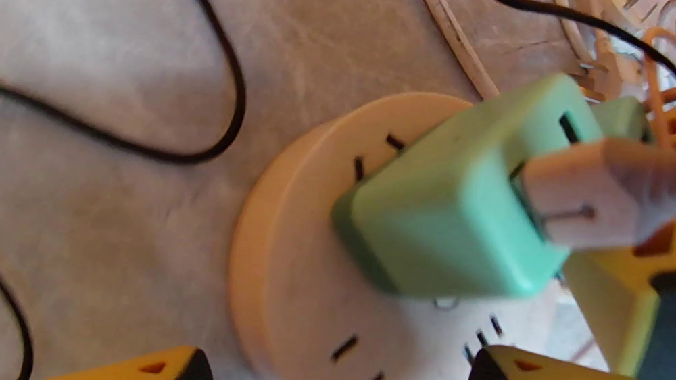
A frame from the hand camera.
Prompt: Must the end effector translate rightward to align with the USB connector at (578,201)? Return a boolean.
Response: True

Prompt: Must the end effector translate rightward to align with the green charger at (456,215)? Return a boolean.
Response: True

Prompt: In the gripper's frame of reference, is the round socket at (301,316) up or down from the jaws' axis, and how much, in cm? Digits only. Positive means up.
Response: +0.7

